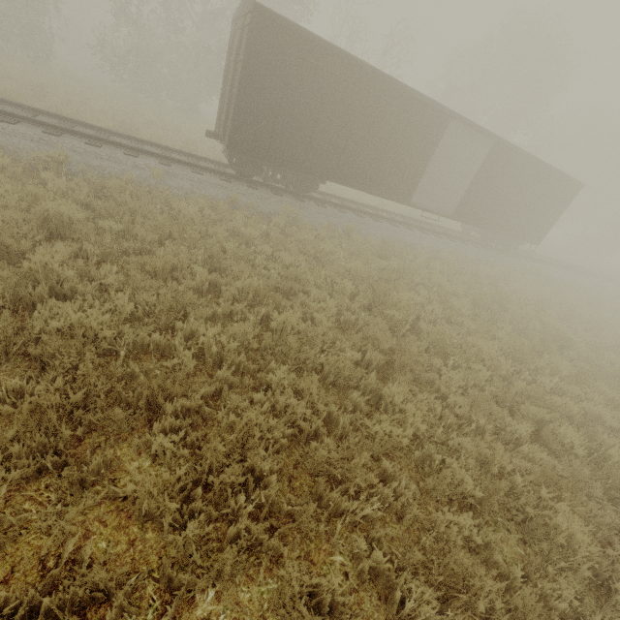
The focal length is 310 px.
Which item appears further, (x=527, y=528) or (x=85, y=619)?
(x=527, y=528)

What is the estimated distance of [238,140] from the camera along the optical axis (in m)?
9.95

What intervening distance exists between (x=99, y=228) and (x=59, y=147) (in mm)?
3291

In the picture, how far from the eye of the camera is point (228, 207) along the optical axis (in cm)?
1001

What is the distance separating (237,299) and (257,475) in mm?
3736

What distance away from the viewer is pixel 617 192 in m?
34.1

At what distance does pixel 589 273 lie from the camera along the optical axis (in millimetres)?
24875

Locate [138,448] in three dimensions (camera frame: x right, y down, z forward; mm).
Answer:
(-1873, 1504, 3377)

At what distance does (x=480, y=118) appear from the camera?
106 feet

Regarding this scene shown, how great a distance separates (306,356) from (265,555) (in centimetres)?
274

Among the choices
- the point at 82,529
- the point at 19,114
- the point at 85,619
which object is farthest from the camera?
the point at 19,114

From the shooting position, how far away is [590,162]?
34.2 meters

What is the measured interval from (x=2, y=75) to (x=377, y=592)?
23.2 m

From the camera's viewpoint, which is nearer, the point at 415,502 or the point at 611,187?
the point at 415,502

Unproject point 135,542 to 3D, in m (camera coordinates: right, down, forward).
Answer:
(-1.54, 2.06, 2.74)

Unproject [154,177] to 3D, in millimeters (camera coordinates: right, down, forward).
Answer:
(-4706, -4002, 9383)

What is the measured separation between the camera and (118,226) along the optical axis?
6516 millimetres

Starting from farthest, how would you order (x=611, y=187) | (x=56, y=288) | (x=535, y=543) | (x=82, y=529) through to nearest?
1. (x=611, y=187)
2. (x=56, y=288)
3. (x=535, y=543)
4. (x=82, y=529)

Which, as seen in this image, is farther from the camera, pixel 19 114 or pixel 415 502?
pixel 19 114

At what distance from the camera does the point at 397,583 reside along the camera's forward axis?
2941 mm

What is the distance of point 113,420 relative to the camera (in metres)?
3.36
